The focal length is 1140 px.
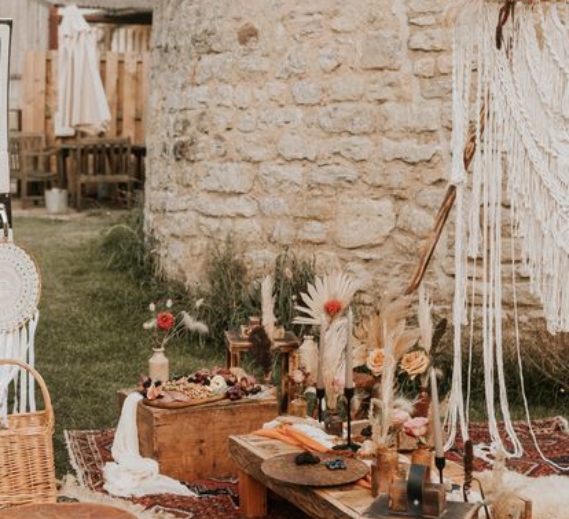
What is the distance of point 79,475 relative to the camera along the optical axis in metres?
5.65

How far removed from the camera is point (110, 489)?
541 cm

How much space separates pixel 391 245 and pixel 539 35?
1.78 metres

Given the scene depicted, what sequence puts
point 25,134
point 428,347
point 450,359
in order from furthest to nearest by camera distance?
point 25,134, point 450,359, point 428,347

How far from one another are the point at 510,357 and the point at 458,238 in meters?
1.93

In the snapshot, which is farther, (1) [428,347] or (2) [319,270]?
(2) [319,270]

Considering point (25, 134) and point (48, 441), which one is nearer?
point (48, 441)

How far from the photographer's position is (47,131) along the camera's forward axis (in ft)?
53.3

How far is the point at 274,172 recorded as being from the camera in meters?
8.13

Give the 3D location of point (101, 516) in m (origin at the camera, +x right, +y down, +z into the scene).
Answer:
(-0.70, 0.98, 4.37)

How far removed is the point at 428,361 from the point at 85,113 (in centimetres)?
1017

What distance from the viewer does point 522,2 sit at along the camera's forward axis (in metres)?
5.34

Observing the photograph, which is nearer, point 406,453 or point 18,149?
point 406,453

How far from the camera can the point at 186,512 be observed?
523 cm

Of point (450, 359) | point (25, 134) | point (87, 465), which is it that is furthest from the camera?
point (25, 134)

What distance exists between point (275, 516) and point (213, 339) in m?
3.06

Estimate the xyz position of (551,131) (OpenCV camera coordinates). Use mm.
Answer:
(1260, -603, 5368)

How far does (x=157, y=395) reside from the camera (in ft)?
18.5

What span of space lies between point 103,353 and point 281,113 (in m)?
2.10

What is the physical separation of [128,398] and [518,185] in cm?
218

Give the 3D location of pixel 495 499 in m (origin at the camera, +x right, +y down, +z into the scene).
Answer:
(0.78, 0.88, 4.23)

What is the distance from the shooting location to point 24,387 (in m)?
5.66

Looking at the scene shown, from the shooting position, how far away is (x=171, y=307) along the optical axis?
28.6ft
